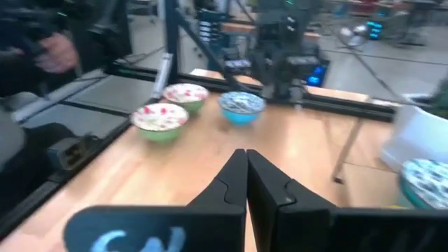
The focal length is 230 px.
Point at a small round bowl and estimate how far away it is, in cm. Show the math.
Position in the image: (159, 118)
Endpoints: (131, 122), (185, 122)
Apparent span = 185 − 131 = 54 px
Physical span ≈ 12.8 cm
Distance = focal length × physical span ÷ apparent span = 230 × 12.8 ÷ 54 = 54.5 cm
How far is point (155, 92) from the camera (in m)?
0.773
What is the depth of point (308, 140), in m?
0.605
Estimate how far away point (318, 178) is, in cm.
47.4
